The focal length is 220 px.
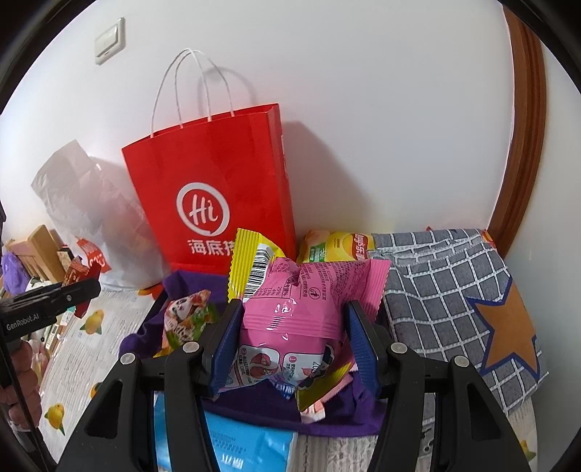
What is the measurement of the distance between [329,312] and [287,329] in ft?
0.07

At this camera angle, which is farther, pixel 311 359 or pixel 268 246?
pixel 268 246

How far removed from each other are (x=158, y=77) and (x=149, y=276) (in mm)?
366

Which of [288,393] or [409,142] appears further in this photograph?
[409,142]

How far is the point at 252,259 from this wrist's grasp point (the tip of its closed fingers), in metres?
0.04

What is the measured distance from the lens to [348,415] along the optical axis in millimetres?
194

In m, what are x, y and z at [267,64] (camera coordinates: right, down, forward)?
(-0.039, -0.266, 0.245)

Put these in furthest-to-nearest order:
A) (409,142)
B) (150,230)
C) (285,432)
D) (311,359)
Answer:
(150,230) → (409,142) → (285,432) → (311,359)

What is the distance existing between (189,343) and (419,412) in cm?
8.4

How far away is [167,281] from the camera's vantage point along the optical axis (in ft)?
1.12

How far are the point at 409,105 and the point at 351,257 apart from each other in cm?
26.7

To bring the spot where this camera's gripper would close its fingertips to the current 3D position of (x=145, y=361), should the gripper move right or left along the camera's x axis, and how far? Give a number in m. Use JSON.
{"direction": "left", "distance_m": 0.060}

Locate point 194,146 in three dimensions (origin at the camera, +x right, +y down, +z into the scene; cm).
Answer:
(-11.6, -11.7, 22.3)

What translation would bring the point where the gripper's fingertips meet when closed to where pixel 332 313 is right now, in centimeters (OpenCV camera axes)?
(1.6, -0.6, -3.1)

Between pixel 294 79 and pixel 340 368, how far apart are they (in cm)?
34.7

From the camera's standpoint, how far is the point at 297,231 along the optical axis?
16.70 inches

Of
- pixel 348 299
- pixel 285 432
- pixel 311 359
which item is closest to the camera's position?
pixel 311 359

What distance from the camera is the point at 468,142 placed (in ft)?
0.92

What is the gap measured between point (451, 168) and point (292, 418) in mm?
459

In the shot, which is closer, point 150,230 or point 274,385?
point 274,385

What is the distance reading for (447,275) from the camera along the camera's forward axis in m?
0.30

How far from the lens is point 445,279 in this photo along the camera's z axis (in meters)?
0.30

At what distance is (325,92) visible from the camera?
0.887 feet

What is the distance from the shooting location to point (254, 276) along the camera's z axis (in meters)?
0.12

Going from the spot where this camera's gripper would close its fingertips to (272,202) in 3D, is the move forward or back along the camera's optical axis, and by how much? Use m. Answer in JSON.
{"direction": "forward", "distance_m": 0.132}

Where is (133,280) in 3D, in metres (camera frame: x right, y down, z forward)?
(-0.314, 0.066, 0.349)

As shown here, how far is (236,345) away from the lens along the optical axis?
0.09 m
